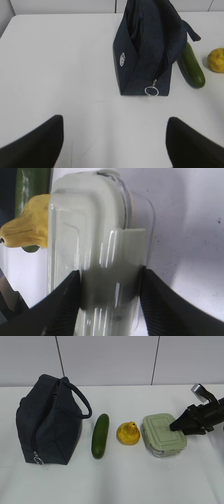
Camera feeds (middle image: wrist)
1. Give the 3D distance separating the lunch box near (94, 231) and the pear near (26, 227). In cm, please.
12.3 cm
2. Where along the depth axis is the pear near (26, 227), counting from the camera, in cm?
18.9 cm
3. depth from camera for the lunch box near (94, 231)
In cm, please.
10.1 cm
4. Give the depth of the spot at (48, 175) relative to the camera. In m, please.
0.266 m
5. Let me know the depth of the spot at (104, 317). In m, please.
0.106 m
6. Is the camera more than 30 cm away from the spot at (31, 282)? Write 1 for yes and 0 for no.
1
